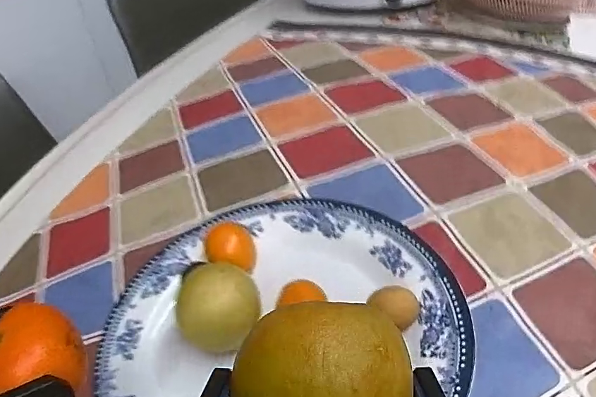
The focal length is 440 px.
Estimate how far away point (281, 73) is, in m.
0.492
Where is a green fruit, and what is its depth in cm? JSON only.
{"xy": [219, 299], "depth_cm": 21.9}
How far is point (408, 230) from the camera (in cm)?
27.3
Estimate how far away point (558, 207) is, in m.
0.293
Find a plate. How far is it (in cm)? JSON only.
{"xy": [152, 375], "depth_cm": 23.7}
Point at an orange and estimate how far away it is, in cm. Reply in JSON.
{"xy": [31, 340], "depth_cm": 11.2}
